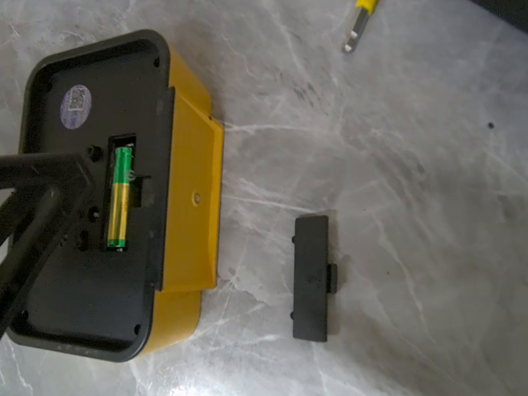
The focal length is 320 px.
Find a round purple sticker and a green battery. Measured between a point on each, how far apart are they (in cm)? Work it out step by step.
Round purple sticker: pixel (75, 100), depth: about 17.2 cm
Green battery: pixel (122, 174), depth: about 15.6 cm
Gap across the image: about 5.2 cm
Depth gap = 17.2 - 15.6 = 1.6 cm
Distance = sqrt(gap across the image^2 + depth gap^2) = sqrt(5.2^2 + 1.6^2) = 5.4 cm
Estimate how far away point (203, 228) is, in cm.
16.3
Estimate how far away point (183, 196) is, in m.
0.15
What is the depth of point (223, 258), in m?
0.17
